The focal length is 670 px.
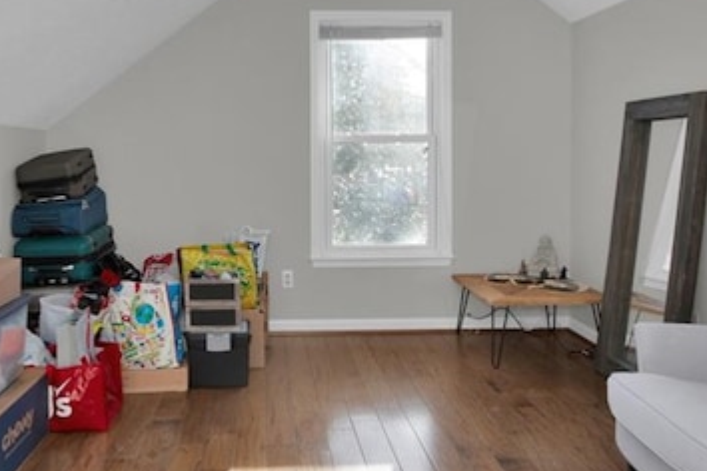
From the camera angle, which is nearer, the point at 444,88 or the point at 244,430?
the point at 244,430

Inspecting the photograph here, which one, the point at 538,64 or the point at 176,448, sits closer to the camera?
the point at 176,448

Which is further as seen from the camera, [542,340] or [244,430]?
[542,340]

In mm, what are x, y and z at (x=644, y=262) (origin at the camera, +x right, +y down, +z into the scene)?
(1509, 126, 3749)

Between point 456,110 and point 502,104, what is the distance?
0.32 metres

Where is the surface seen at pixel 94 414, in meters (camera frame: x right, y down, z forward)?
(-1.13, 0.78, 2.91)

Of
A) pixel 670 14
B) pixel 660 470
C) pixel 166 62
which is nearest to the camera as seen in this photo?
pixel 660 470

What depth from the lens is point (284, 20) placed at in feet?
14.2

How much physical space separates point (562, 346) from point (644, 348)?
78.2 inches

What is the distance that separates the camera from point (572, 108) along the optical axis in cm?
468

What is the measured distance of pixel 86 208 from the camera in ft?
12.1

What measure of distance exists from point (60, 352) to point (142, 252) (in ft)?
4.58

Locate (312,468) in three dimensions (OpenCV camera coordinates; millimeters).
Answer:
(-170, 896, 2710)

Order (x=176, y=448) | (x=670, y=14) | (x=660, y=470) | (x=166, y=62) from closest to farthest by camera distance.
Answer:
(x=660, y=470), (x=176, y=448), (x=670, y=14), (x=166, y=62)

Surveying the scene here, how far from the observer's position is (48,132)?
4162mm

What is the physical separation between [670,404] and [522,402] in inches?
51.0

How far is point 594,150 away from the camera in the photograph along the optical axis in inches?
174

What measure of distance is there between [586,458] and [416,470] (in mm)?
706

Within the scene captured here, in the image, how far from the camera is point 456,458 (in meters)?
2.86

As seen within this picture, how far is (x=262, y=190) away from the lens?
443 cm

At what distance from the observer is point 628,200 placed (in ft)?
12.6

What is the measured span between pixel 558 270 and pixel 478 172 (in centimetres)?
81

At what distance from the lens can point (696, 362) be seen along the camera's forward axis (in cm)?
254
